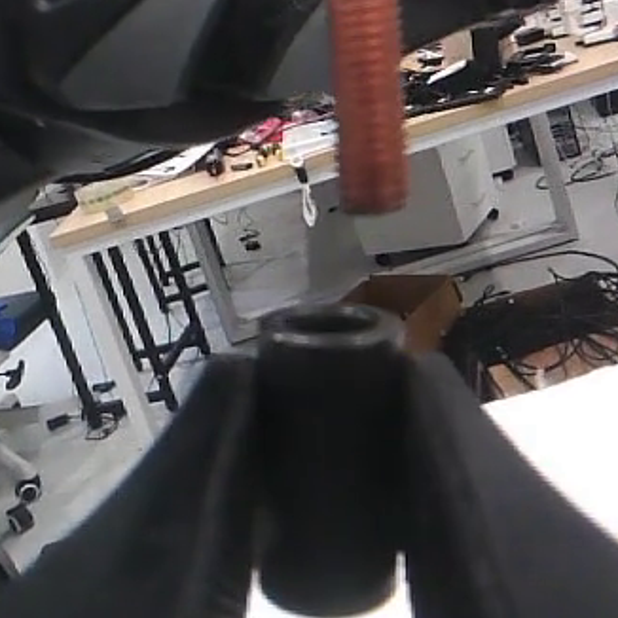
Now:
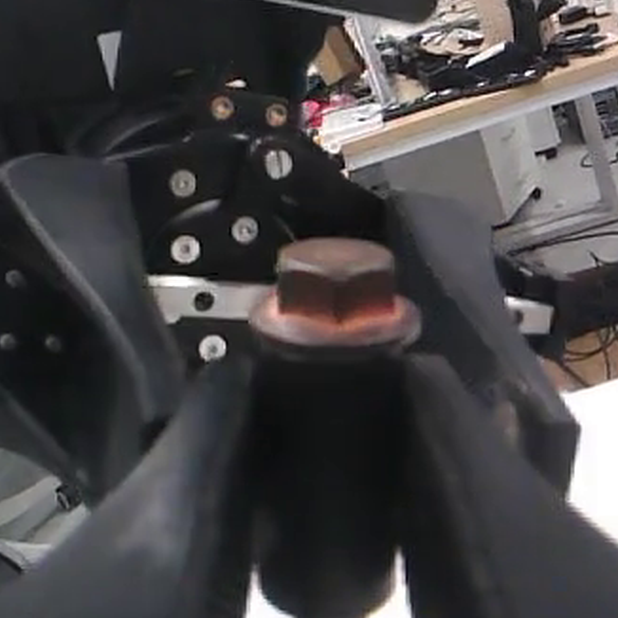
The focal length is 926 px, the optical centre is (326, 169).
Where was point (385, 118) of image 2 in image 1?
hidden
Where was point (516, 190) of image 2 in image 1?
[474, 211]
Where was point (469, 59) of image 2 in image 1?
[429, 76]
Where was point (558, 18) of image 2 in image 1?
[515, 38]
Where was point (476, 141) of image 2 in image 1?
[434, 160]
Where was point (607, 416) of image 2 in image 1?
[573, 410]
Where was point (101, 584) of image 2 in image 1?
on the gripper
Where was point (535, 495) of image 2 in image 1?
on the gripper
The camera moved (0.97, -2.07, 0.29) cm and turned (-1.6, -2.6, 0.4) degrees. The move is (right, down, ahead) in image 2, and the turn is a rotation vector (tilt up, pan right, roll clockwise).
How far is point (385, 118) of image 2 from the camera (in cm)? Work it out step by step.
In image 1: hidden, so can't triangulate
Depth by eye ≈ 178.8 cm
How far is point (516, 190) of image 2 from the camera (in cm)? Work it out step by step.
In image 1: (474, 211)
Lens distortion: small
Corrected for the turn = (474, 211) rotated by (1.6, 2.6, -0.4) degrees = (517, 184)
Shift in y = 184 - 190 = -6 px, too small to triangulate
Depth by eye ≈ 319.7 cm
